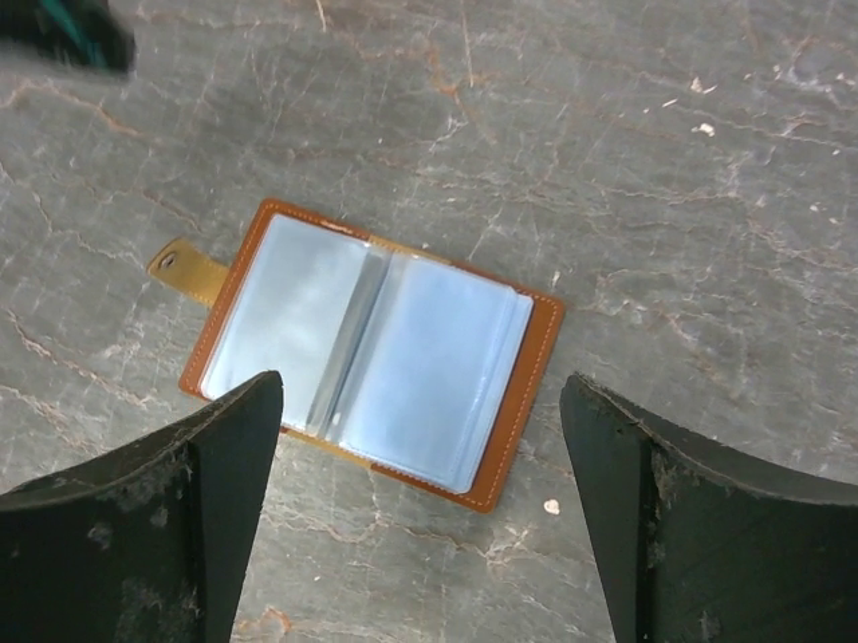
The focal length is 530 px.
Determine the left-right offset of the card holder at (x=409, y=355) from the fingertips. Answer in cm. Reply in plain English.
The left/right gap between the gripper fingers and the card holder at (x=409, y=355) measures 0.5 centimetres to the left.
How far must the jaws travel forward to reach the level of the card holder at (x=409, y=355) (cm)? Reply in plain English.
Along the tool axis, the card holder at (x=409, y=355) sits beyond the tool tip by 6.1 centimetres.
